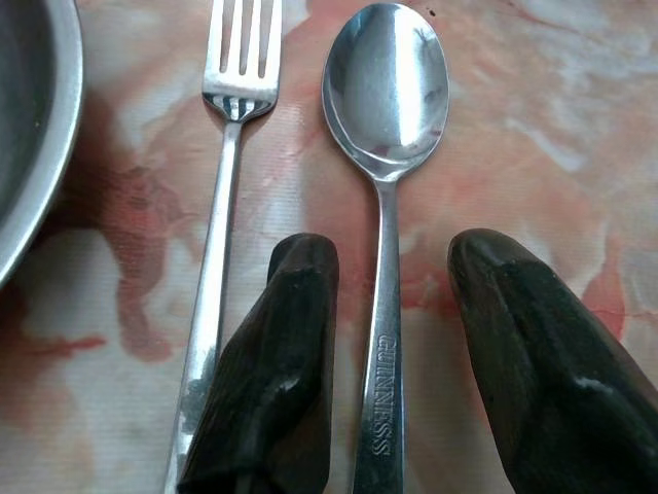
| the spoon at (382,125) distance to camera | 119 mm |
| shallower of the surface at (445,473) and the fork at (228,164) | the surface at (445,473) |
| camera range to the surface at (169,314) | 92 mm |
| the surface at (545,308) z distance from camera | 64 mm |
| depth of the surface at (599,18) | 168 mm |
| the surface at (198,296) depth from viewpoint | 94 mm |
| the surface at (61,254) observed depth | 94 mm |
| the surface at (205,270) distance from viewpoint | 97 mm |
